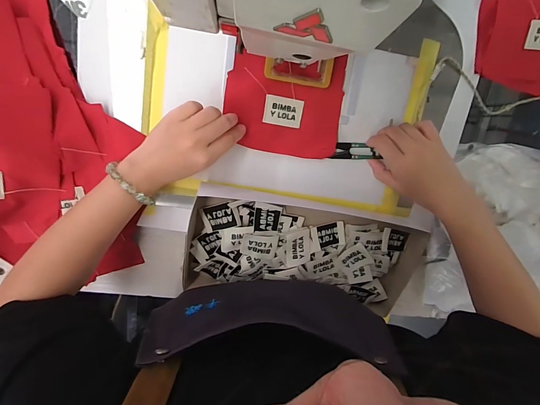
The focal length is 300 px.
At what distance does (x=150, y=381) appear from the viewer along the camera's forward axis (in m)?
0.24

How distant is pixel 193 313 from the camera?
0.32m

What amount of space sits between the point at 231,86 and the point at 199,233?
0.20 meters

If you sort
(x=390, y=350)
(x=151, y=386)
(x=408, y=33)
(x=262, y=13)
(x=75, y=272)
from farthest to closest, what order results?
(x=408, y=33) > (x=75, y=272) > (x=390, y=350) > (x=151, y=386) > (x=262, y=13)

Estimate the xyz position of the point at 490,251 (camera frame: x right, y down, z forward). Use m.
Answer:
(0.271, 0.060, 0.371)

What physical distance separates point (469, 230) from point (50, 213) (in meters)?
0.52

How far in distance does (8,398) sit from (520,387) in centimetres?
48.9

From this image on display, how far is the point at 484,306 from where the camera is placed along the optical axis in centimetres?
39.7

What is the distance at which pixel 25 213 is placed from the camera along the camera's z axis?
0.36 m

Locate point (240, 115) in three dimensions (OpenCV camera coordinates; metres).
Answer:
(-0.037, -0.110, 0.381)

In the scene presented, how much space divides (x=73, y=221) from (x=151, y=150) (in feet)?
0.37

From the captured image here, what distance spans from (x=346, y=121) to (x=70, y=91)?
0.34 metres

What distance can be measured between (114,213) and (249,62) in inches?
9.31

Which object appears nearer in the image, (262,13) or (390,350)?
(262,13)

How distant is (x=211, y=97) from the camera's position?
1.227 feet

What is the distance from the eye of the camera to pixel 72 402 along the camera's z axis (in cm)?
22.8

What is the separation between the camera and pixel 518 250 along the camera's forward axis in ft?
1.43

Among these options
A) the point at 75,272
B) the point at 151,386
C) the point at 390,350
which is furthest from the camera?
the point at 75,272

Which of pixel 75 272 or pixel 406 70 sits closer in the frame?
pixel 75 272

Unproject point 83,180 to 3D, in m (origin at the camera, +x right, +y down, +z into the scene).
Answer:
(-0.235, -0.027, 0.380)

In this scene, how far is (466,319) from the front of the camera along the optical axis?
393 millimetres

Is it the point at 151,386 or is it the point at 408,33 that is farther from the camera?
the point at 408,33

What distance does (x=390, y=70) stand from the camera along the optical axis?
0.39 m
